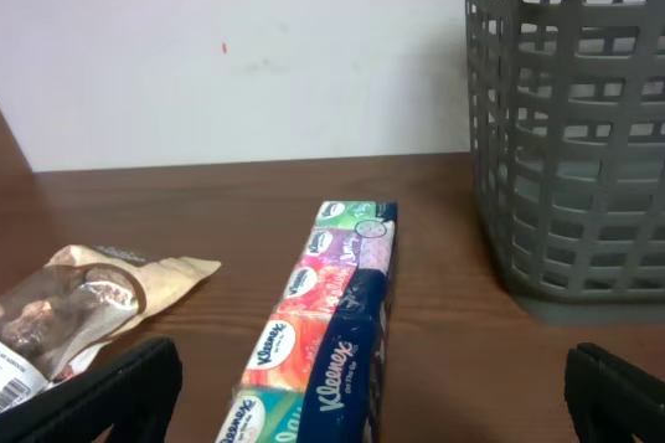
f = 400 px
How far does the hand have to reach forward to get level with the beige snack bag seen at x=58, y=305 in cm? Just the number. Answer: 17.9
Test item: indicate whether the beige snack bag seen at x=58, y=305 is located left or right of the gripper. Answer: left
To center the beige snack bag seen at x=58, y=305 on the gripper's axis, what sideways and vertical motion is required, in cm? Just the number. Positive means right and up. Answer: [-24.5, -12.5]
